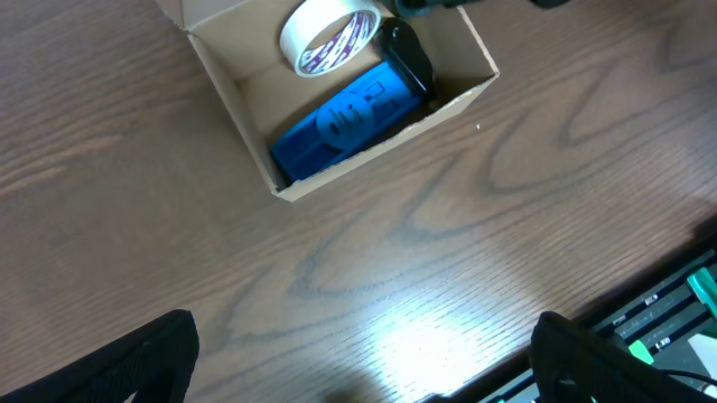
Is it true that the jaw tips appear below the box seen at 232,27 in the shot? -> yes
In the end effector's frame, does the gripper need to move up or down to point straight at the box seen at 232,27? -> up
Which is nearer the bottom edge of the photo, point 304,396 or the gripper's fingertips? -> point 304,396
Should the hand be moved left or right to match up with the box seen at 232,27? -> left
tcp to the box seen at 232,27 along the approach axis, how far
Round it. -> approx. 10 in
